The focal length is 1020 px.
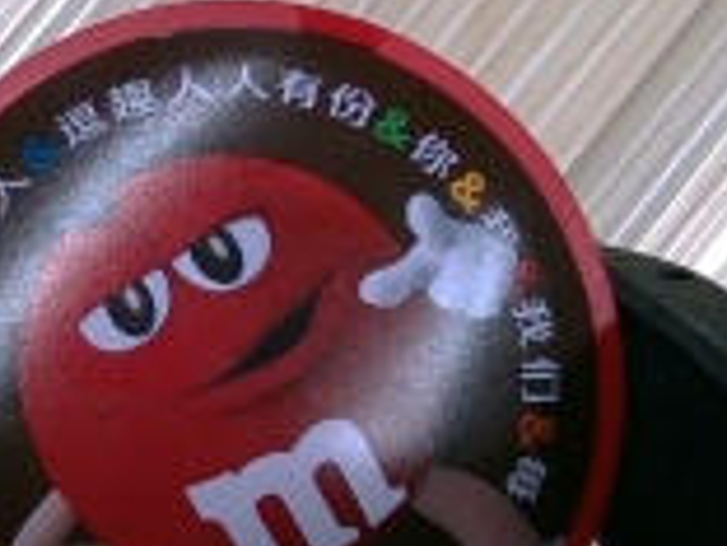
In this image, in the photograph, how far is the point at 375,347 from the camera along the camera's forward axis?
0.247 ft

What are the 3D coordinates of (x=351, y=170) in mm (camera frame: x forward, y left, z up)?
(75, 1, 7)

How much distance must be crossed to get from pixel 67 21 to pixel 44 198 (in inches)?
7.22

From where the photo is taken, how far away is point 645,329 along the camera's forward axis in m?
0.091

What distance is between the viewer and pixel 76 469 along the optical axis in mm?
71

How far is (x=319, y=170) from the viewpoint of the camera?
74 mm

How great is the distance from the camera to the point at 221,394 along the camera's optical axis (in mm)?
73

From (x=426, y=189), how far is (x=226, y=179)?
1.5 centimetres

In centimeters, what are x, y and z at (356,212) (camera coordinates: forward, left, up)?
(7.5, 0.1, 0.4)

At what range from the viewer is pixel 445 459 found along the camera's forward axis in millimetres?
77

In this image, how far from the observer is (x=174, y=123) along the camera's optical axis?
2.86 inches

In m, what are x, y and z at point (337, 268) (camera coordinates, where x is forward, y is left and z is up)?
(0.074, 0.002, 0.000)

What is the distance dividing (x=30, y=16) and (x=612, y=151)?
0.144m

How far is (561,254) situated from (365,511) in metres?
0.024

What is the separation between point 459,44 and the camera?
0.838 ft

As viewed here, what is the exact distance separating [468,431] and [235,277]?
0.068 feet

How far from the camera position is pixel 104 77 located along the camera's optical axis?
0.237 ft
